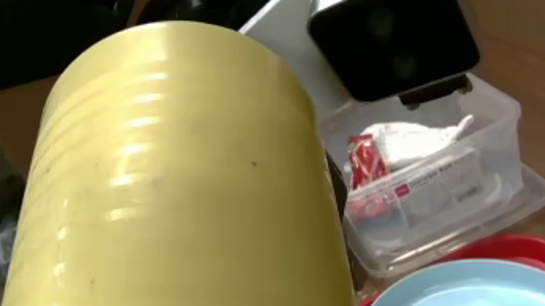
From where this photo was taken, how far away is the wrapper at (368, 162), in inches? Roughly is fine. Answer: about 25in
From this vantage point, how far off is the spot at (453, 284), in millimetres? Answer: about 487mm
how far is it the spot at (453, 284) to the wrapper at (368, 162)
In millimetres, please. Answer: about 190mm
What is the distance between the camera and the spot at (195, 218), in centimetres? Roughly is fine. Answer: about 7cm
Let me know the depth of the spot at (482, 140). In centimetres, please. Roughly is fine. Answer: about 48cm
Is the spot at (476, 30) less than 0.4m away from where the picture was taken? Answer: yes
